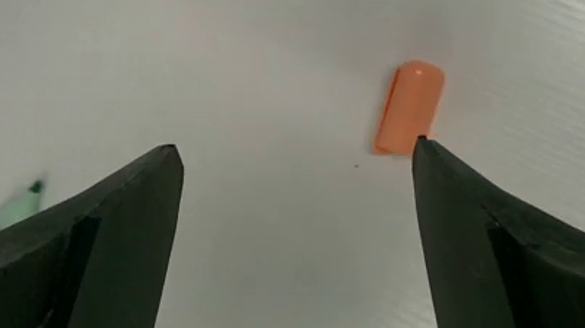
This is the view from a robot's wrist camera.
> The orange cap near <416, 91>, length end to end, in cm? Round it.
4 cm
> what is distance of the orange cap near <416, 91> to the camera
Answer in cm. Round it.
25 cm
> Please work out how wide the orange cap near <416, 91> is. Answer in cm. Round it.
2 cm
